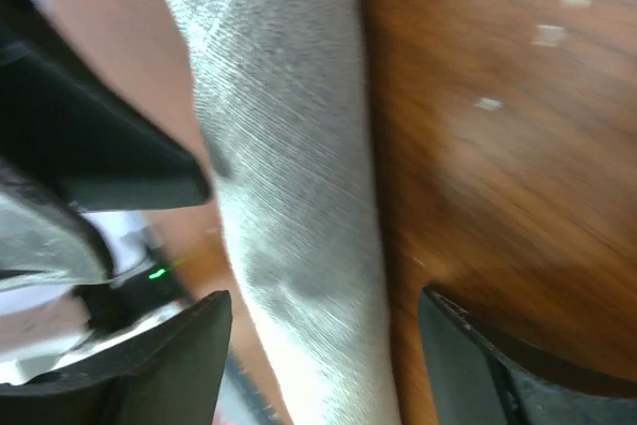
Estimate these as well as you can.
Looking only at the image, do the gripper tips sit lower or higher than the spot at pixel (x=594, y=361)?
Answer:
Higher.
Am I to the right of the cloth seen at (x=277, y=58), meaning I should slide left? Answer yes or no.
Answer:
Yes.
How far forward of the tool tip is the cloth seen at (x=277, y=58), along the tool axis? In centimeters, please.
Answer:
2.2 cm.
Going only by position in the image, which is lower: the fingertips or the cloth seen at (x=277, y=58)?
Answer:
The fingertips.
